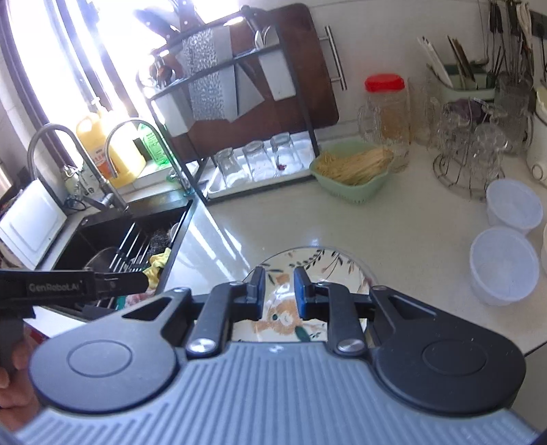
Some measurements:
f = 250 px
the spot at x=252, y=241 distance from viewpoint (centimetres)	47
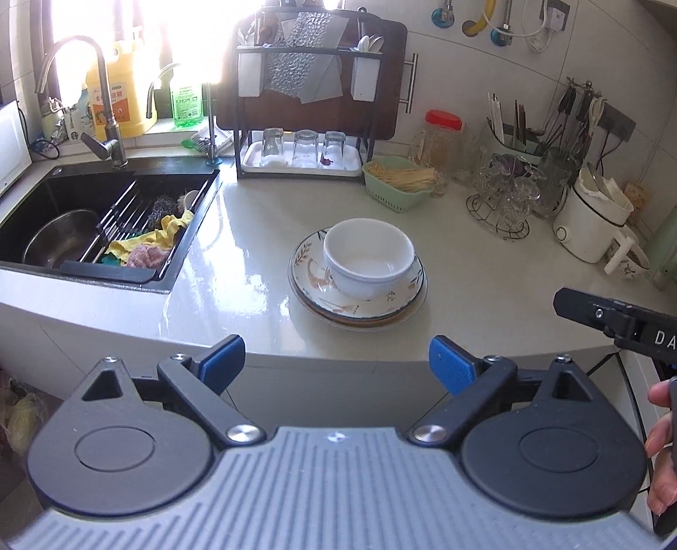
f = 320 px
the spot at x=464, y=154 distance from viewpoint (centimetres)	71
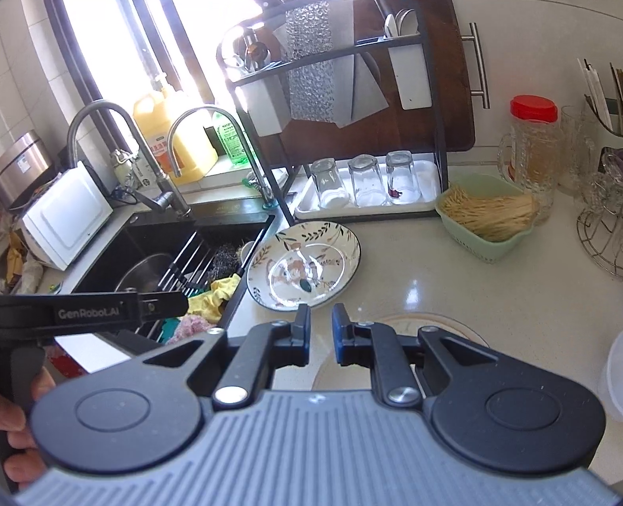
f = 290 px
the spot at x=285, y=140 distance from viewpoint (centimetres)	52
